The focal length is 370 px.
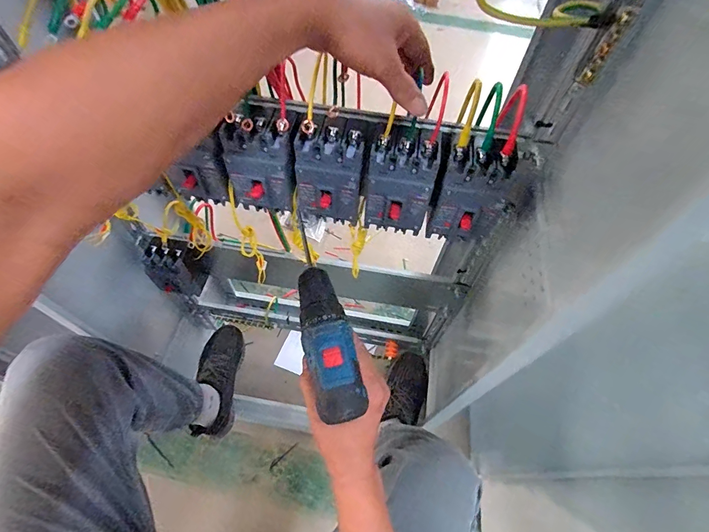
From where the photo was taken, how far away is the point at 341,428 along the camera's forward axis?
364mm

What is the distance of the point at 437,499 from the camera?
42.2cm

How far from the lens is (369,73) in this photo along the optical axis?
0.33 metres

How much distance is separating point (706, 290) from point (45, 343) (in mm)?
1081

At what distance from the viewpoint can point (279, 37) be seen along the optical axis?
0.26m

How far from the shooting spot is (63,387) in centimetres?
47.9

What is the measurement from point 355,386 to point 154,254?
0.56 meters

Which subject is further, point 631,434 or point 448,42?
point 448,42

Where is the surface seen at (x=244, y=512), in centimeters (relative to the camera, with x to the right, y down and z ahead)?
(-30.8, 68.9, 102.9)

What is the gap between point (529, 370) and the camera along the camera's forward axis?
0.98 m

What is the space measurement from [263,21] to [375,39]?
0.10m

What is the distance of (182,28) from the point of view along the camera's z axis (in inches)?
8.59

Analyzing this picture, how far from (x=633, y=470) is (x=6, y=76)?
0.94m

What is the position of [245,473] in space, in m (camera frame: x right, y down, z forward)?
(-0.317, 0.604, 1.069)

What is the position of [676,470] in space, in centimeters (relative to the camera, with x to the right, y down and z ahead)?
(51.5, 32.8, 58.8)

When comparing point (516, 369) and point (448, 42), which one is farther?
point (448, 42)

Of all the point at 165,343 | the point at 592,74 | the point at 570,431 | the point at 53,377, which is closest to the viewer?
the point at 592,74

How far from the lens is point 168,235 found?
0.70 meters

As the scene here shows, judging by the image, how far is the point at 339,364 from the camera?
33.0cm

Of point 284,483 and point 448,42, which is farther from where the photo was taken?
point 448,42

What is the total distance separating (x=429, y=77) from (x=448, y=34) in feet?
7.40

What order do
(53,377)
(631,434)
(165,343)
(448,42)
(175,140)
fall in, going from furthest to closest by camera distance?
(448,42), (165,343), (631,434), (53,377), (175,140)

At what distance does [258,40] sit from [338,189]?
0.20m
